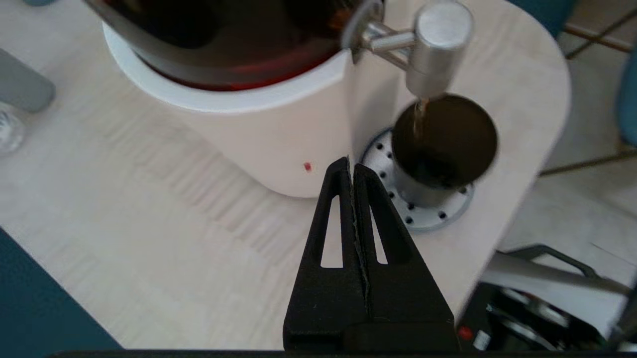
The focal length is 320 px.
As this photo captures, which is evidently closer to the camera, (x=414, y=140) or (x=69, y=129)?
(x=414, y=140)

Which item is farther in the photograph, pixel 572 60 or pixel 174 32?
pixel 572 60

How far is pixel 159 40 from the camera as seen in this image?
0.15m

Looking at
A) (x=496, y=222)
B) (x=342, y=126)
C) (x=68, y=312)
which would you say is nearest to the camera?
(x=342, y=126)

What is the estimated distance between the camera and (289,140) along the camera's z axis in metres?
0.23

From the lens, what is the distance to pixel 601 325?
0.70m

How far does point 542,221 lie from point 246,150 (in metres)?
1.07

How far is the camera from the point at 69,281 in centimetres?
42.6

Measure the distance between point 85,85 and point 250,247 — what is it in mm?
395

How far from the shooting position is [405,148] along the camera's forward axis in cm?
26.4

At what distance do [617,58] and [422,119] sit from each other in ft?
4.24

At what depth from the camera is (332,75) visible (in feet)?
0.58

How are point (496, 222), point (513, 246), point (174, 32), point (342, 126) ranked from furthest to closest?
point (513, 246) → point (496, 222) → point (342, 126) → point (174, 32)

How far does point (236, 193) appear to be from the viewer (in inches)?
16.72

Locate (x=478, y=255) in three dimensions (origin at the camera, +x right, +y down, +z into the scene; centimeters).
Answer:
(17.9, 8.0, 36.1)

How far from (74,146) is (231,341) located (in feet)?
1.25

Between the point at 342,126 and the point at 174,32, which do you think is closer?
the point at 174,32

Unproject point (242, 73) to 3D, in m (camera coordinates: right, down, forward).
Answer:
(-0.040, -0.059, 0.170)

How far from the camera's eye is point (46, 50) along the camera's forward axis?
1.819 ft

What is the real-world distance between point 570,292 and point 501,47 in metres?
0.62

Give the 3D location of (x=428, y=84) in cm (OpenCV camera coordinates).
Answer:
(5.8, -5.3, 17.1)

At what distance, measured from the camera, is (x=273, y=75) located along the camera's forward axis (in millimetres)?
175

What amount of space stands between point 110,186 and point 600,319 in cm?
99.3
